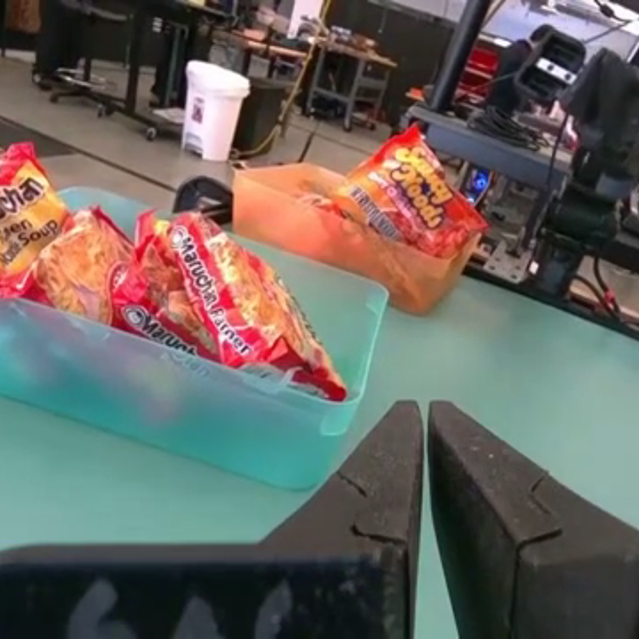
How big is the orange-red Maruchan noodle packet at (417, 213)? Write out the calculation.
Real size ≈ 13.0 cm
Edge pixels: (371, 159), (454, 256)
Size in pixels = sqrt((454 - 371)^2 + (256 - 159)^2) = 128 px
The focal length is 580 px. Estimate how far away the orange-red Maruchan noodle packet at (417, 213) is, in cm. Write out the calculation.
Distance from the camera = focal length * real size / size in pixels = 580 * 13.0 / 128 = 58.9 cm
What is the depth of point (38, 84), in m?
4.70
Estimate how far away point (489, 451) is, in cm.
8.2
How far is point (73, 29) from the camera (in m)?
4.56
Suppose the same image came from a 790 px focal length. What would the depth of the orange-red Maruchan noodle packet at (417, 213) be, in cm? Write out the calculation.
Distance from the camera = focal length * real size / size in pixels = 790 * 13.0 / 128 = 80.2 cm
